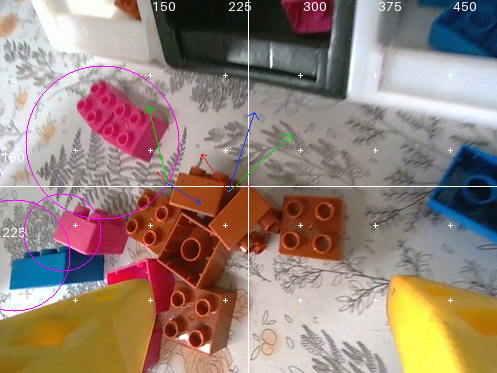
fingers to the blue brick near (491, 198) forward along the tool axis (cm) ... 6
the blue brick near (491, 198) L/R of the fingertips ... right
